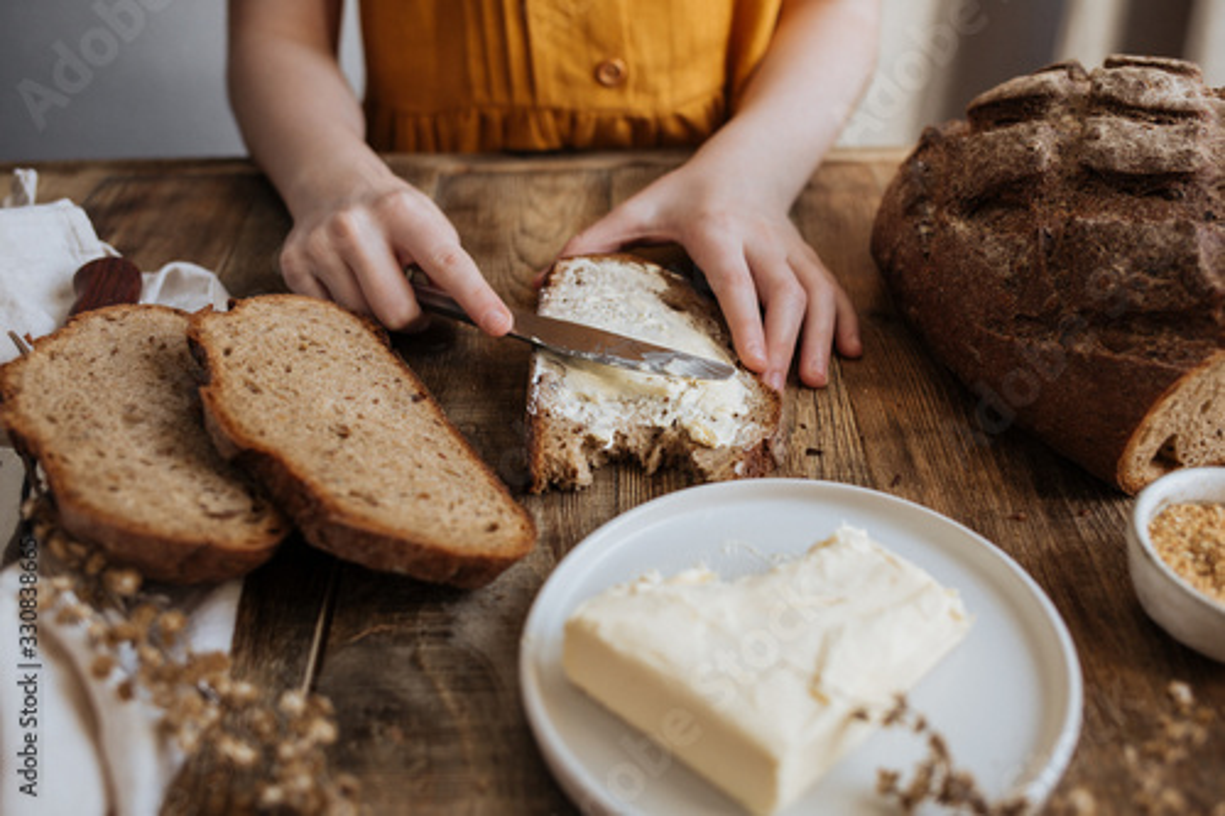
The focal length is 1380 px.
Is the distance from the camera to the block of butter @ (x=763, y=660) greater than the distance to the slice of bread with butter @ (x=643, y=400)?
no
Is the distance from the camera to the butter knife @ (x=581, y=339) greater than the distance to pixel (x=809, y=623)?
yes
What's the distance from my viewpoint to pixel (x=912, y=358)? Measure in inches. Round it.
25 in
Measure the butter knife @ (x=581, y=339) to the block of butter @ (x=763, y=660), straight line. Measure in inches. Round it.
8 in
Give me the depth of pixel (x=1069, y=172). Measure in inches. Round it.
22 in
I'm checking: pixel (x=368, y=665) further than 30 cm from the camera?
yes
